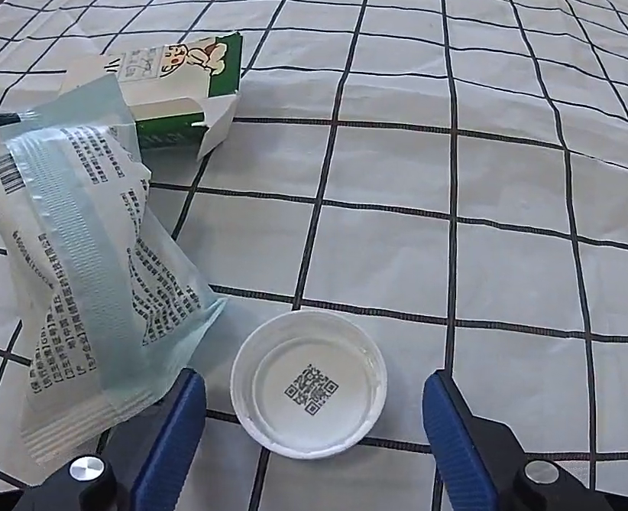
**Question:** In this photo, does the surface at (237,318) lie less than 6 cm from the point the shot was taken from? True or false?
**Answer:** false

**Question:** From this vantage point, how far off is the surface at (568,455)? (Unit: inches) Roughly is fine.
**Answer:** Estimated at 4 in.

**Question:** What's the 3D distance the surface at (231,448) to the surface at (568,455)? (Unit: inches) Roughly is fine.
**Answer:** ~4 in

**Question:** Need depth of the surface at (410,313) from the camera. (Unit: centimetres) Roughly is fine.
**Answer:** It's 14 cm away.

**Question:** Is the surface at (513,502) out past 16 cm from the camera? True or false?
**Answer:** false

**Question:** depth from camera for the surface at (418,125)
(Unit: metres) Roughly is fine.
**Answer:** That's 0.18 m.

